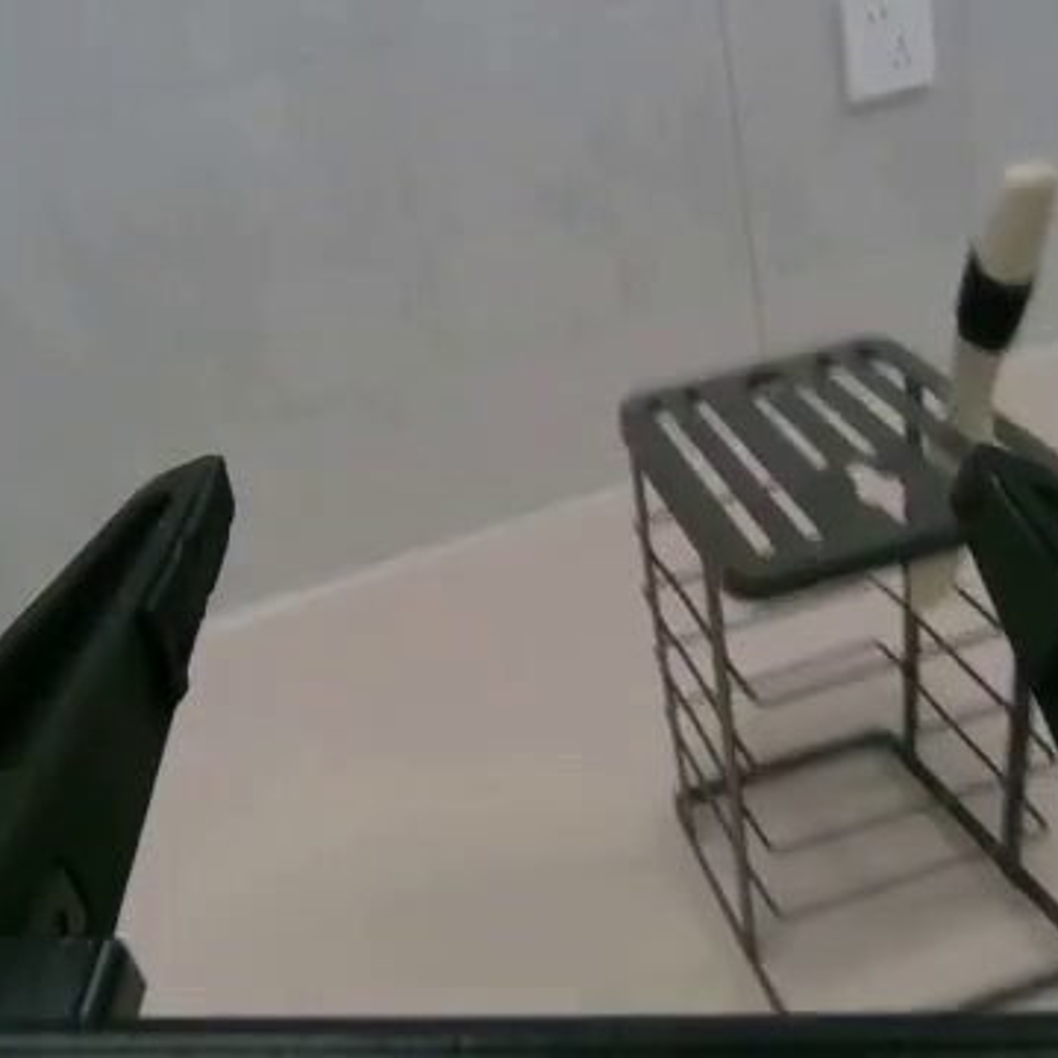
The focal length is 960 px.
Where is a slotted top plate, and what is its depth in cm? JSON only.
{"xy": [774, 445], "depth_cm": 30.1}
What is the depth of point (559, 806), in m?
0.46
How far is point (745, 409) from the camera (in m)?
0.33
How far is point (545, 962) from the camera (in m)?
0.38
